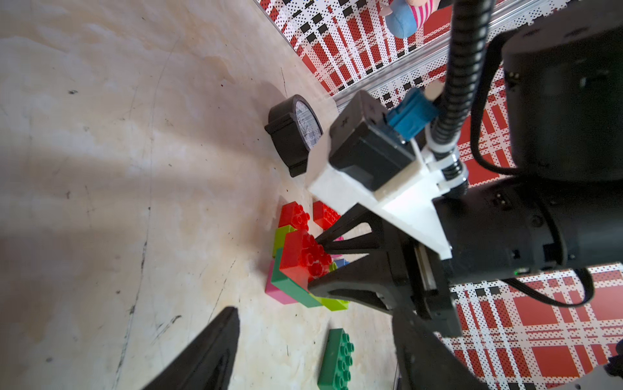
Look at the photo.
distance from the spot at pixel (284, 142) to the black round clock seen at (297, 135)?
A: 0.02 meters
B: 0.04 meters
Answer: A
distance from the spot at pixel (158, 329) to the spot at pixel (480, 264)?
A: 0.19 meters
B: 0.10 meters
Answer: A
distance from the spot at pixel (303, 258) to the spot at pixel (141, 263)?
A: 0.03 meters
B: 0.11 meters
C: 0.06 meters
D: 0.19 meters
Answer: B
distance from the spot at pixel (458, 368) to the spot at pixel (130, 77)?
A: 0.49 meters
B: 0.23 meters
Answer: B
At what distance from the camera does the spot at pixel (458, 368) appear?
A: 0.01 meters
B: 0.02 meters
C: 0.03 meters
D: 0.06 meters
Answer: D
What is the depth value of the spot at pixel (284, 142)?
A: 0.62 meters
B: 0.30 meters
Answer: B
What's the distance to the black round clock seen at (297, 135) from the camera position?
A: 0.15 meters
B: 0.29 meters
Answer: B
